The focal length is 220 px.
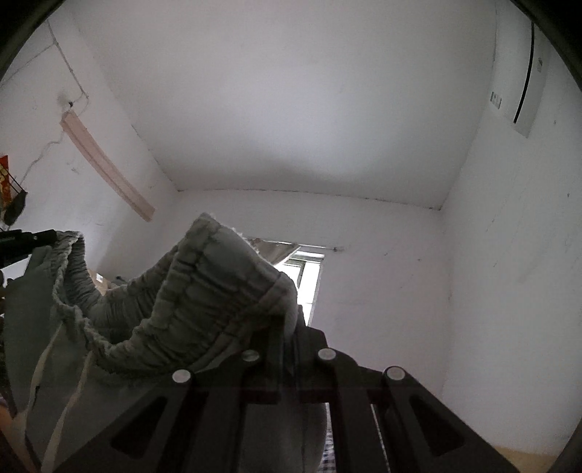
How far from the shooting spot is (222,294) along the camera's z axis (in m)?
0.100

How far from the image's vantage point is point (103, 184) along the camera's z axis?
1628 millimetres

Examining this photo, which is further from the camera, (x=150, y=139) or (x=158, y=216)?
(x=158, y=216)

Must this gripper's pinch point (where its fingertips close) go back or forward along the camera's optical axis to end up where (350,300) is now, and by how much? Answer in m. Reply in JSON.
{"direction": "forward", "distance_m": 1.644}

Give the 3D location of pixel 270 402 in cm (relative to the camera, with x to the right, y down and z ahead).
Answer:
(-0.6, 5.0, 6.3)

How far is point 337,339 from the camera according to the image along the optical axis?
1633mm

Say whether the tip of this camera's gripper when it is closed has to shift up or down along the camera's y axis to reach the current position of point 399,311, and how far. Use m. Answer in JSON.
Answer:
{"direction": "down", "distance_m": 0.442}

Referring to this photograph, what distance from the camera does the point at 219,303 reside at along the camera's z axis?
0.330 ft

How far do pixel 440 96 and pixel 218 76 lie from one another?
1.656 meters

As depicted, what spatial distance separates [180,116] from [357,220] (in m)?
2.022

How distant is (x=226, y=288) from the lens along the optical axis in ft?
0.326

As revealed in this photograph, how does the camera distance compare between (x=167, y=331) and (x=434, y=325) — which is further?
(x=434, y=325)

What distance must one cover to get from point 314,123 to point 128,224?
7.228 ft

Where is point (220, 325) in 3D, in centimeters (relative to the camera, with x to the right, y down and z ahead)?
(-3.2, 3.5, 10.2)

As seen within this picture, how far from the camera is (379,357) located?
1.496 metres

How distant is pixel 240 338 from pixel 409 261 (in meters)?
2.071

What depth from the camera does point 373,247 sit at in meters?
1.967

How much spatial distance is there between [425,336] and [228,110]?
8.209ft

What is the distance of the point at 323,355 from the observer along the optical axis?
0.076 m

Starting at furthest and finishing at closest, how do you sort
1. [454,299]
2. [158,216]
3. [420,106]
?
[158,216] → [454,299] → [420,106]

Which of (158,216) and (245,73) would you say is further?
(158,216)

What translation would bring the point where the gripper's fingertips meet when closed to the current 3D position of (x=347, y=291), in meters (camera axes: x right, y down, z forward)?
(0.502, 0.285, 1.686)

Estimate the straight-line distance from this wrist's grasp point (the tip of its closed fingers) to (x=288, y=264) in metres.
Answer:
1.990

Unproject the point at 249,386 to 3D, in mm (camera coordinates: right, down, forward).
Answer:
(-13, 45, 66)

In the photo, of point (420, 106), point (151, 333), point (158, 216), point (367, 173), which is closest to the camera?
point (151, 333)

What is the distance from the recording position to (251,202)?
2.465m

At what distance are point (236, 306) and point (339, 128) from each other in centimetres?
183.3
